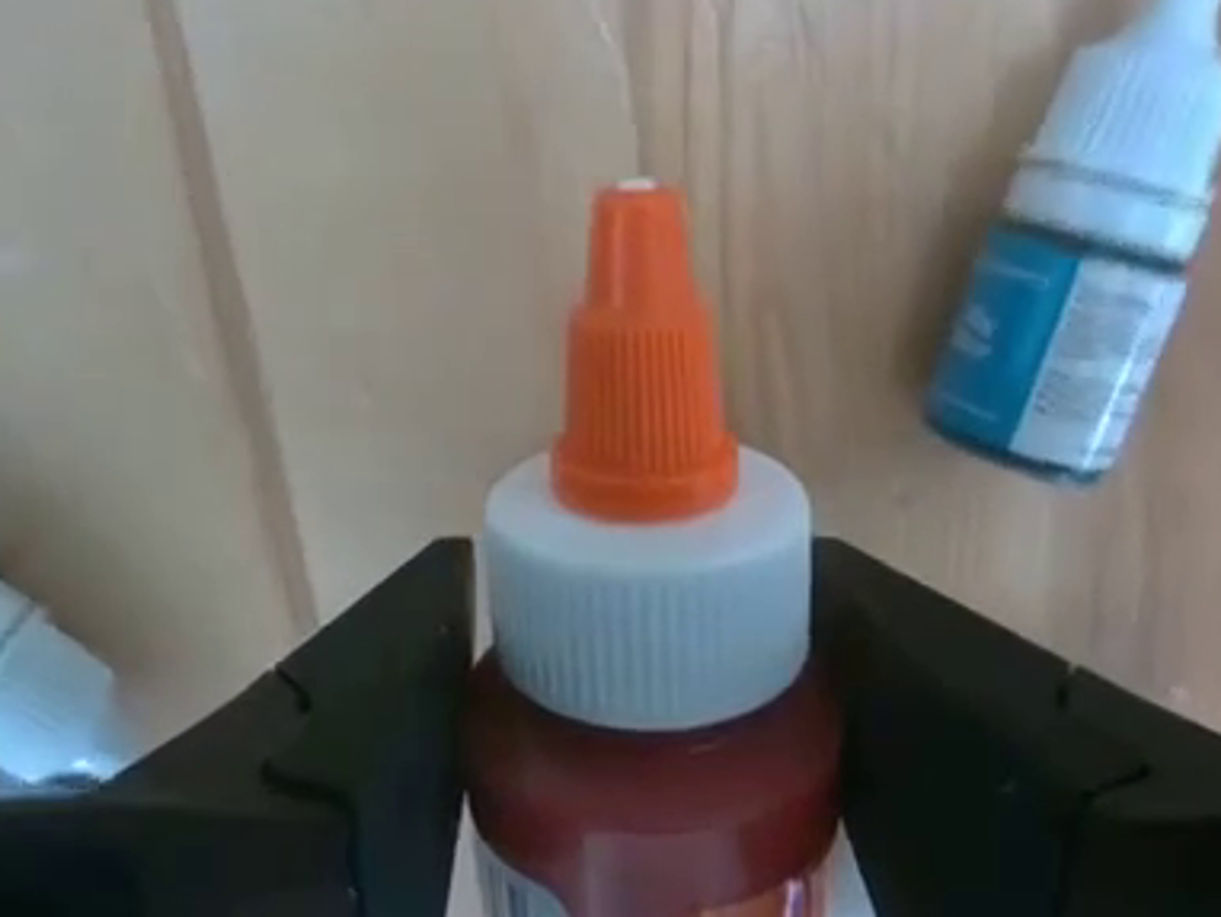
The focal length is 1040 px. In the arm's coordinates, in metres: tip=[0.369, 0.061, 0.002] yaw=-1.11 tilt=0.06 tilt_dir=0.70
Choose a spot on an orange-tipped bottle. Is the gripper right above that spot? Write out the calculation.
Orange-tipped bottle: at (650, 682)
Where the gripper would land: (636, 577)
Gap right in the image ≈ -0.001 m
Gap up in the image ≈ 0.006 m (as if seen from straight overhead; perspective puts the point's pixel below the landing spot)
Image right, in the arm's axes = (cos(yaw), sin(yaw)) = (cos(-1.11), sin(-1.11)) = (0.445, -0.896)
Image up, in the arm's axes = (-sin(yaw), cos(yaw)) = (0.896, 0.445)
Move = gap right × image right + gap up × image up = -0.001 × (0.445, -0.896) + 0.006 × (0.896, 0.445) = (0.005, 0.004) m
Target = tip + move = (0.369, 0.061) + (0.005, 0.004) = (0.374, 0.065) m
Length of the move = √(0.005² + 0.004²) = 0.006 m
Lined up (within 0.02 m)? 0.006 < 0.02, so yes
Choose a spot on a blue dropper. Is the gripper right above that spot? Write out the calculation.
Blue dropper: at (1085, 298)
Where the gripper would land: (636, 577)
Gap right in the image ≈ 0.041 m
Gap up in the image ≈ 0.031 m
Image right, in the arm's axes = (cos(yaw), sin(yaw)) = (cos(-1.11), sin(-1.11)) = (0.445, -0.896)
Image up, in the arm's axes = (-sin(yaw), cos(yaw)) = (0.896, 0.445)
Move = gap right × image right + gap up × image up = 0.041 × (0.445, -0.896) + 0.031 × (0.896, 0.445) = (0.046, -0.023) m
Target = tip + move = (0.369, 0.061) + (0.046, -0.023) = (0.415, 0.038) m
Length of the move = √(0.046² + (-0.023)²) = 0.051 m
Lined up (within 0.02 m)? 0.051 ≥ 0.02, so no
